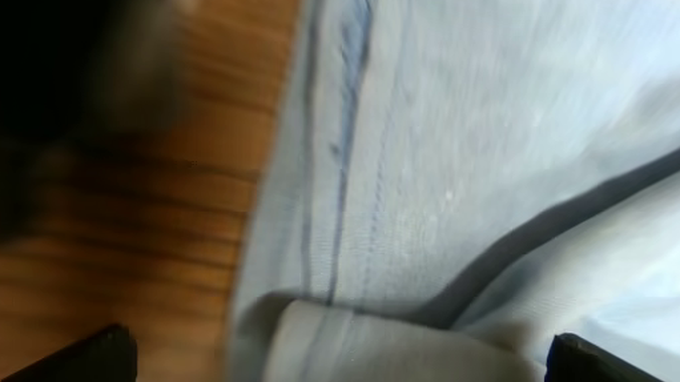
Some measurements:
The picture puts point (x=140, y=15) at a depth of 10.5 centimetres.
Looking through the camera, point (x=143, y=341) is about 11.4 centimetres away.
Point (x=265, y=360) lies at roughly 12.0 centimetres from the camera.
